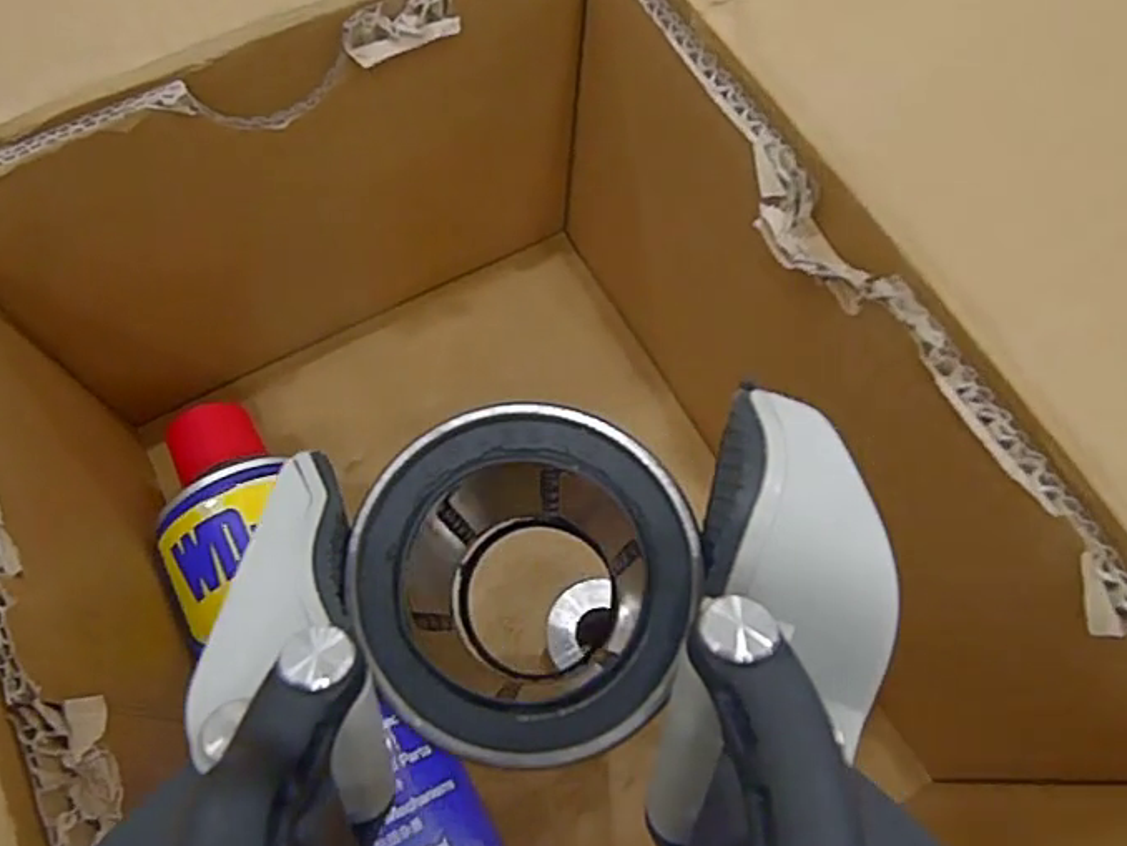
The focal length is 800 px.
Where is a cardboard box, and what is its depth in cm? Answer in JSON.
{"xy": [866, 113], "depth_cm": 21.3}
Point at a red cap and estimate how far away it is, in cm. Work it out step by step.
Position in the image: (208, 436)
Edge pixels: (169, 454), (252, 421)
Span in pixels = sqrt((252 - 169)**2 + (454 - 421)**2) = 89 px
Real span ~ 3.2 cm
Depth = focal length * real span / span in pixels = 800 * 3.2 / 89 = 28.8 cm
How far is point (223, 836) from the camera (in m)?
0.07
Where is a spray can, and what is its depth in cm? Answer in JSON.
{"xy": [438, 845], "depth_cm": 23.6}
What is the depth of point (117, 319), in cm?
28.3
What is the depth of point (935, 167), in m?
0.20
